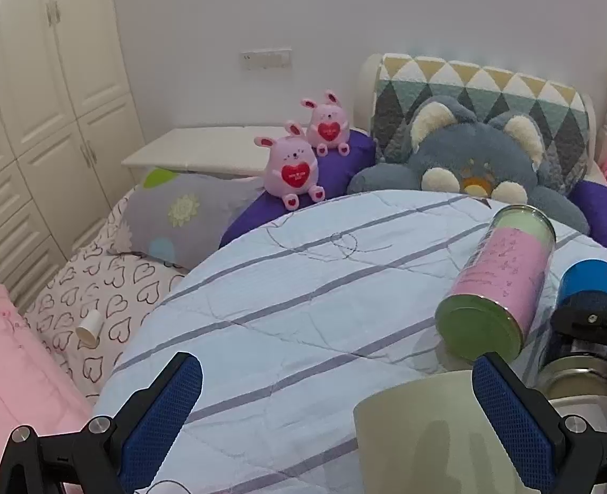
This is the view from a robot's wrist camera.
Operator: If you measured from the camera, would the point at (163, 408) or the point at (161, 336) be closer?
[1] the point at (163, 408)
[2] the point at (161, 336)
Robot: [1] the point at (163, 408)
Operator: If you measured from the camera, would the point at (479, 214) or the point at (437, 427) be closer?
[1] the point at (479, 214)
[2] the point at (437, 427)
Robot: [2] the point at (437, 427)
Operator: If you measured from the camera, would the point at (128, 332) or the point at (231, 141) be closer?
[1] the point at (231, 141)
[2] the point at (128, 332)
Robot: [2] the point at (128, 332)
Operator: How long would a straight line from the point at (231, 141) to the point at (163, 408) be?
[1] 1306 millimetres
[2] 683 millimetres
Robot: [1] 1306 millimetres
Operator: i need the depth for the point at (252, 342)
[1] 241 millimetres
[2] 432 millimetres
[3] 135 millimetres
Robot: [1] 241 millimetres
